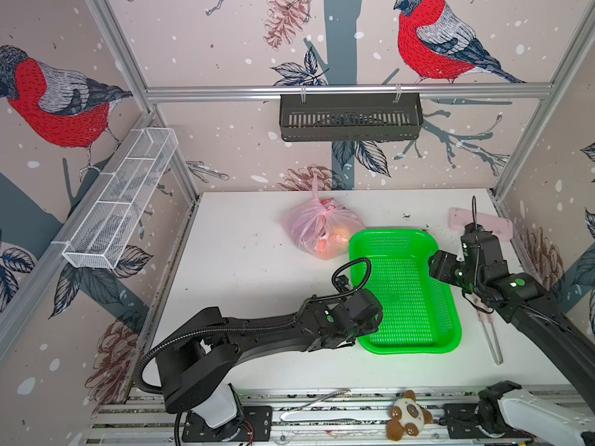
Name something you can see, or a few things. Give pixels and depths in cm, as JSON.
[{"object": "plush panda toy", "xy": [407, 415], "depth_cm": 72.9}, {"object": "black hanging wire basket", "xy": [303, 117], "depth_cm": 97.4}]
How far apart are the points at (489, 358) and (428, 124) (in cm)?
73.3
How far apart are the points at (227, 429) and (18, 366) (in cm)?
39.5
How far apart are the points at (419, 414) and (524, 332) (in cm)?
34.9
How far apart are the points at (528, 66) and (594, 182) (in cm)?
38.1
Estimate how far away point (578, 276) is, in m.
0.873
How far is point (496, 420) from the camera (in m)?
0.658
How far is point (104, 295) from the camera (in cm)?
80.9
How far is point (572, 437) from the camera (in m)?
0.476
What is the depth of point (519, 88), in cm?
96.2
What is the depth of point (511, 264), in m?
1.050
